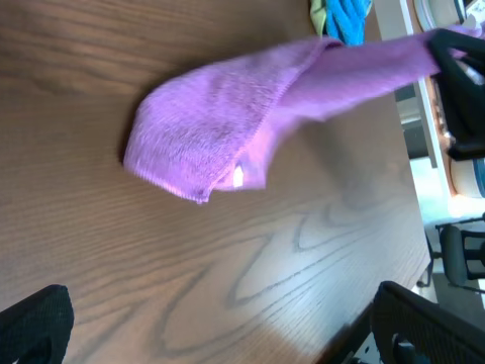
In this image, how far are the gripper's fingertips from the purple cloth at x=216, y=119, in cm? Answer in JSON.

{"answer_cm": 20.4}

